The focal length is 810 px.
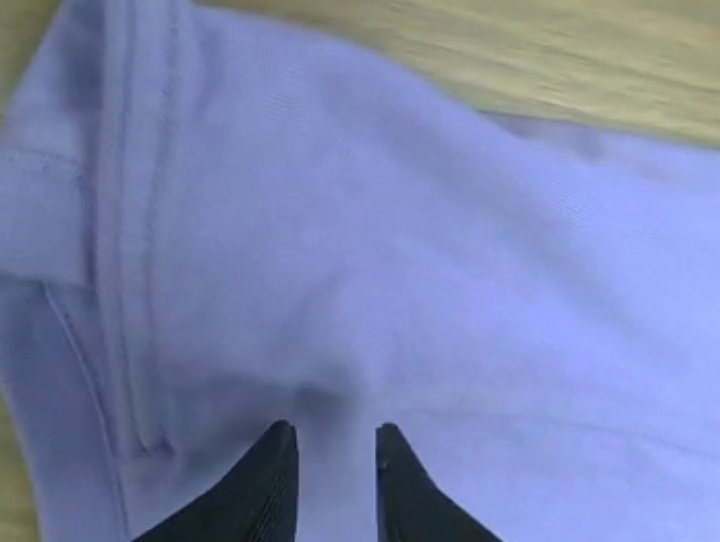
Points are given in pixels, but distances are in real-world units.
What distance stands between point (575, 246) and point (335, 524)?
0.077 m

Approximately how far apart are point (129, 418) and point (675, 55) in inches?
5.19

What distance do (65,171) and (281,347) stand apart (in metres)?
0.049

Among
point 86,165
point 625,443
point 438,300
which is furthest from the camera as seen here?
point 625,443

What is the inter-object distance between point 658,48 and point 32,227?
0.127 meters

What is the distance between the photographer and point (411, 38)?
6.11 inches

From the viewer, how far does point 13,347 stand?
0.459ft

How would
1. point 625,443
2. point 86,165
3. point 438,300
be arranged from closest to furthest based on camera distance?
point 86,165 → point 438,300 → point 625,443

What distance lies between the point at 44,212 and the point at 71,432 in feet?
0.132

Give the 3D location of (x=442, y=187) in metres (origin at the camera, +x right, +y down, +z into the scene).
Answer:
(0.016, -0.016, 0.156)

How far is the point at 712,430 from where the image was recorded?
0.194 meters

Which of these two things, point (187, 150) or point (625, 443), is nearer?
point (187, 150)

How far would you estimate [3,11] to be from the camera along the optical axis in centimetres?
13.5

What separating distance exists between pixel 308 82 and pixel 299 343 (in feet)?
0.157

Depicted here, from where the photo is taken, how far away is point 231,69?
13.9 cm

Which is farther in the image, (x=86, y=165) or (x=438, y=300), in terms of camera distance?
(x=438, y=300)

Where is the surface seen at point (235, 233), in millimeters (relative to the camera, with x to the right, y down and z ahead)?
(-22, -6, 146)

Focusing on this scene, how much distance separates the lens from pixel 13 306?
0.455 feet

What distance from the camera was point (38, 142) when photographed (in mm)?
132

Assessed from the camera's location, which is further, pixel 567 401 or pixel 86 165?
pixel 567 401

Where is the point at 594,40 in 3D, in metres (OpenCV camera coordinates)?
(0.047, -0.046, 0.166)

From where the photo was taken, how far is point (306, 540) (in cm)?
16.9

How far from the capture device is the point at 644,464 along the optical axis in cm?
19.0
